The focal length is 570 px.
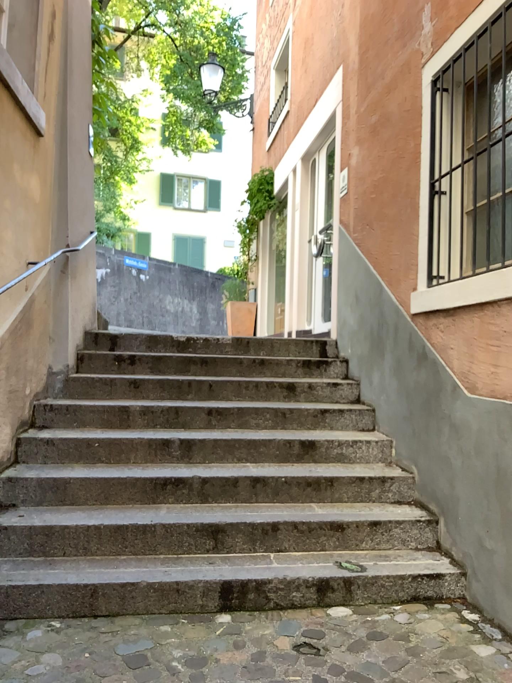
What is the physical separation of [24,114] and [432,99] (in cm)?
233

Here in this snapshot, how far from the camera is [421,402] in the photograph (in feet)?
10.8

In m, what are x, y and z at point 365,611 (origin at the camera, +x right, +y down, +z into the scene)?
(0.48, 1.21, 2.55)

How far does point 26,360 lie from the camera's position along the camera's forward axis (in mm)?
3363

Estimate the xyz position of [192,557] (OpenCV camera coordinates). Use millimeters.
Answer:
(-311, 1042, 2740)

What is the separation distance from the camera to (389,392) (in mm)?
3748

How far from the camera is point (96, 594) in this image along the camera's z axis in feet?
8.16

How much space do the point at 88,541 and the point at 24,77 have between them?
2703 millimetres

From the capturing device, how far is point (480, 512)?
2.62m

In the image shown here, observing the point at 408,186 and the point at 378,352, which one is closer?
the point at 408,186

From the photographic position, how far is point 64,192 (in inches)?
155

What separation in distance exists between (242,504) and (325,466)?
0.58 meters

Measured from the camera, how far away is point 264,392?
419 cm

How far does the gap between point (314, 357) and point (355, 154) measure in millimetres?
1697

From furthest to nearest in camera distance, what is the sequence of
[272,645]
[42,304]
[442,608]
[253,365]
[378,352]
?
[253,365] > [378,352] > [42,304] > [442,608] > [272,645]

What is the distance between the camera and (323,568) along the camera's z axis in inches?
106

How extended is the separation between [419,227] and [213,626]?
241 centimetres

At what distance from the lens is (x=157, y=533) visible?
9.34 feet

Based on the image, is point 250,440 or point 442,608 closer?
point 442,608

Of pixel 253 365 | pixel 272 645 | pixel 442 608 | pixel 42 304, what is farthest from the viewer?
pixel 253 365

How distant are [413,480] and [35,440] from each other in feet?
7.38

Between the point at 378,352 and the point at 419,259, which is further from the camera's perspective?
the point at 378,352

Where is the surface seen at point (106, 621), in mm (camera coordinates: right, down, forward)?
(-633, 1187, 2412)
